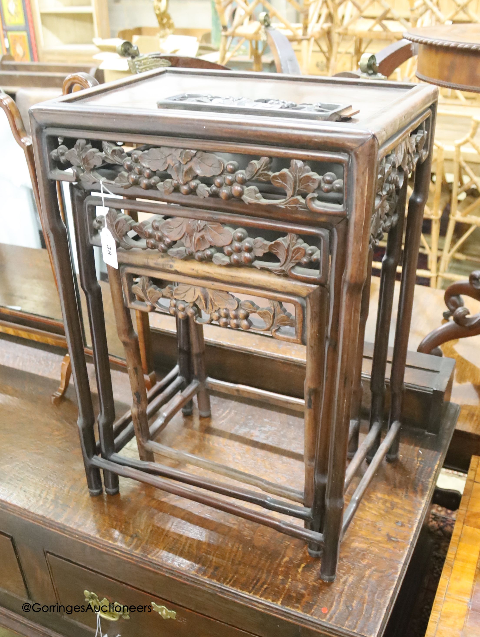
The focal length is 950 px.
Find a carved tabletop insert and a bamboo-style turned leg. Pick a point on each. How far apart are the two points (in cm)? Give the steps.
Carved tabletop insert: pixel (258, 106), depth ≈ 137.8 cm
Bamboo-style turned leg: pixel (328, 387), depth ≈ 144.5 cm
Difference in the image plane ≈ 42.5 cm
Depth difference = 144.5 − 137.8 = 6.7 cm
Total distance = √(difference in the image plane² + depth difference²) = √(42.5² + 6.7²) = 43.0 cm
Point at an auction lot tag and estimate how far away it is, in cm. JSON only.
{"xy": [109, 248], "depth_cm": 148.3}
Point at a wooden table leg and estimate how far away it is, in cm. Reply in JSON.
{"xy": [69, 316], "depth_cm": 159.5}
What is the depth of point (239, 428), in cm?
195.0
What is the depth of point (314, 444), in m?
1.512
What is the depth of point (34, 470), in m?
1.833
